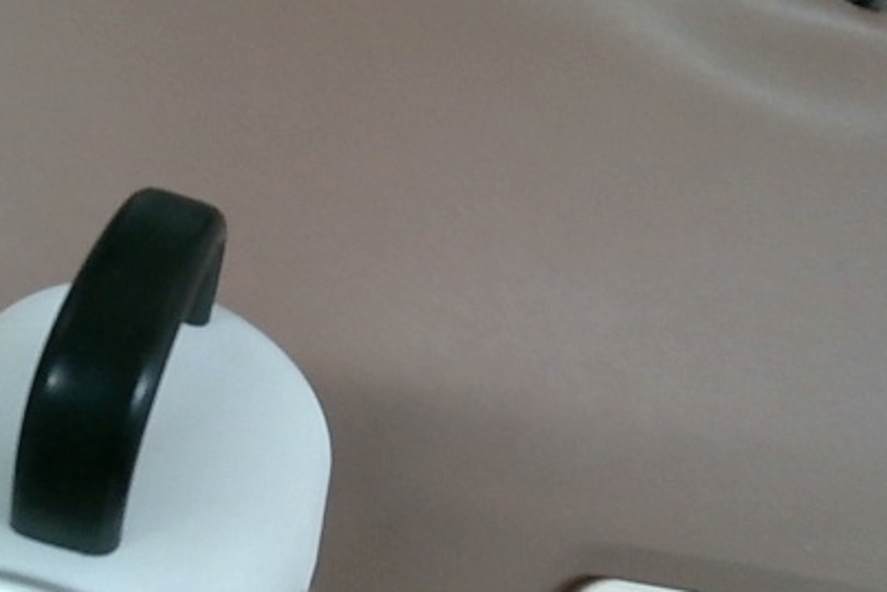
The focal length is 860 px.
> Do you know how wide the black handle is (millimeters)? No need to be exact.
16 millimeters
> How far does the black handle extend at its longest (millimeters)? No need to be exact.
57 millimeters
